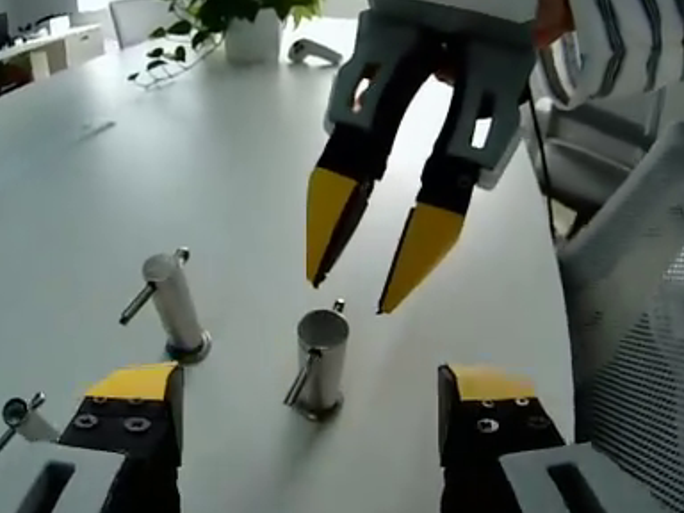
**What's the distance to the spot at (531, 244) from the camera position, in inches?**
12

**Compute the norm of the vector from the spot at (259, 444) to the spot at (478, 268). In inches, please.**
8

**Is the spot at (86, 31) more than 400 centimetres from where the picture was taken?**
No.

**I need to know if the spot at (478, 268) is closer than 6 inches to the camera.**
No.

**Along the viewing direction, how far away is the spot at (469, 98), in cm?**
14

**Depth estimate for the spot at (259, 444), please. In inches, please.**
7

